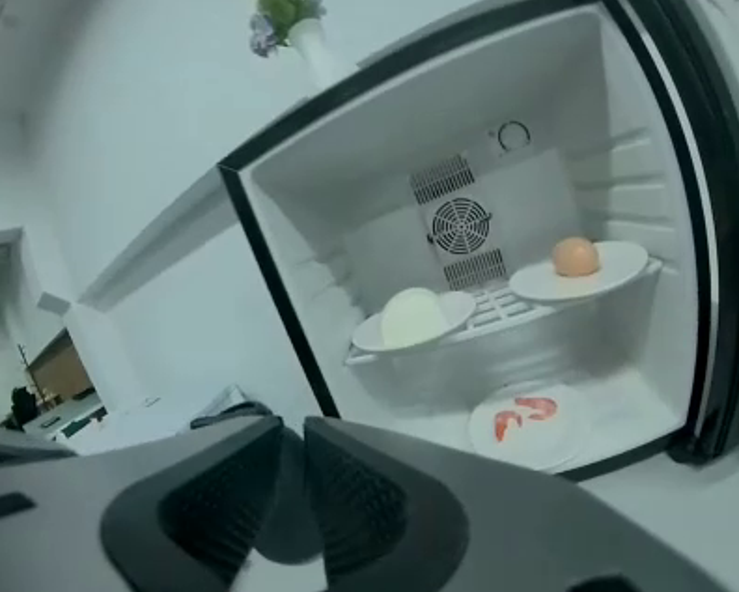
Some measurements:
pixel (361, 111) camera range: 226 millimeters
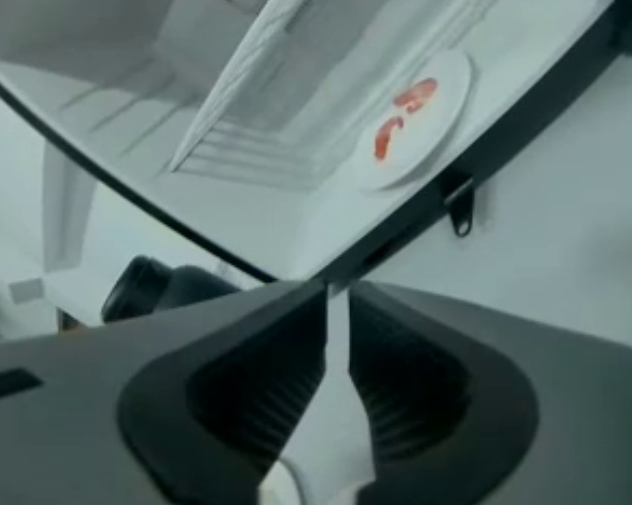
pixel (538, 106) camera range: 190 millimeters
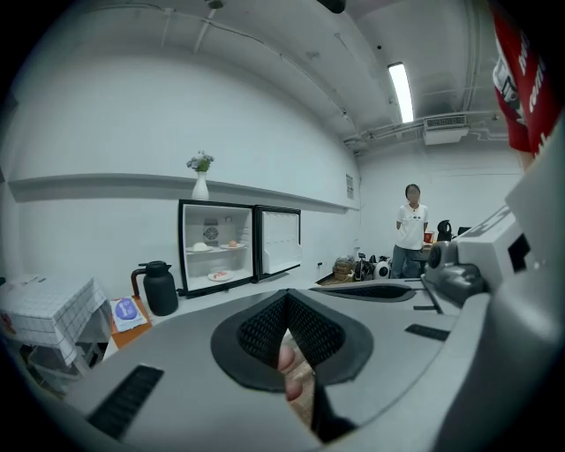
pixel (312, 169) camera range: 1938 millimeters
